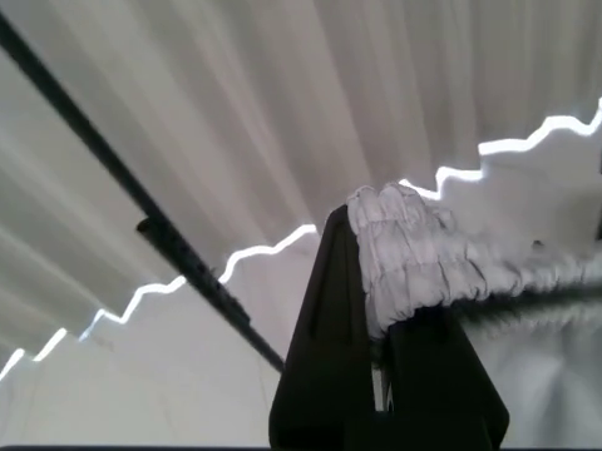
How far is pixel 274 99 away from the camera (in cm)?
114.0

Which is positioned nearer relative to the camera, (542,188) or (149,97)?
(149,97)

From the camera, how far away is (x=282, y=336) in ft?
4.083

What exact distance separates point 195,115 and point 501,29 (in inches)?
35.68

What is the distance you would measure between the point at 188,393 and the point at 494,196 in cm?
116.4

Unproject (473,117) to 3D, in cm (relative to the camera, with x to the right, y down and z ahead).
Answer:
(55.7, -34.7, 125.6)

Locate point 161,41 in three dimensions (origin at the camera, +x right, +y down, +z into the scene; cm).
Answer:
(-33.1, -44.2, 99.5)

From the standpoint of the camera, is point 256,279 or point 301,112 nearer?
point 301,112

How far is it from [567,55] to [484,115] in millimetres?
309

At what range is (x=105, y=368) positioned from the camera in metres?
1.406

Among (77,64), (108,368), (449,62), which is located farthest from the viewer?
(108,368)

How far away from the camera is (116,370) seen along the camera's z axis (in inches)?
54.58

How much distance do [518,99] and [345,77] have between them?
62.4 centimetres

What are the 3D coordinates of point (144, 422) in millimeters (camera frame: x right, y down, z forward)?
(-455, 584, 1219)

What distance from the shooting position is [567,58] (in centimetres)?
124.6

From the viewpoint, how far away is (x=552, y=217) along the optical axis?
3.892ft

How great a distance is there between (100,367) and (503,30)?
1.671 m

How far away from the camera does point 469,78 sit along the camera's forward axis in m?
1.170

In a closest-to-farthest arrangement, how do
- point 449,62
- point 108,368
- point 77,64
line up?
point 77,64 < point 449,62 < point 108,368

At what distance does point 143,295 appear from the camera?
155.4 centimetres

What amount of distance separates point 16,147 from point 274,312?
837 mm

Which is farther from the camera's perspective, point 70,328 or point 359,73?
point 70,328

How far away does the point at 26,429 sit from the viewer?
53.28 inches
